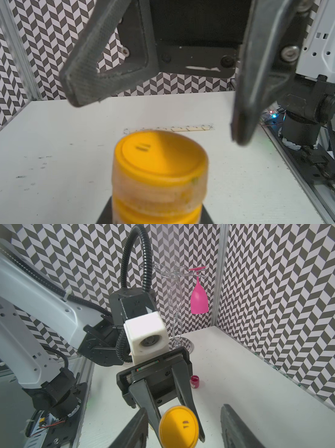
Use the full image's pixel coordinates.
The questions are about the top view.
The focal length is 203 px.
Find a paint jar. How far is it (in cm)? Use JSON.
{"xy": [158, 204], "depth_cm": 6.0}
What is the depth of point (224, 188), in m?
0.36
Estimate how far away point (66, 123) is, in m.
0.58
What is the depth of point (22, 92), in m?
0.69
